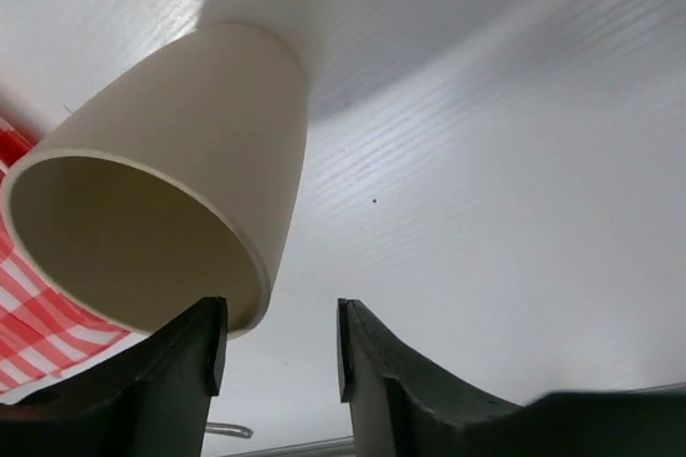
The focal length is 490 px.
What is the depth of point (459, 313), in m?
0.284
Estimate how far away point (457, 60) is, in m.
0.179
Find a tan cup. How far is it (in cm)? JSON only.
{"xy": [170, 175], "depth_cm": 10.7}
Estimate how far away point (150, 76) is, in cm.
13.7
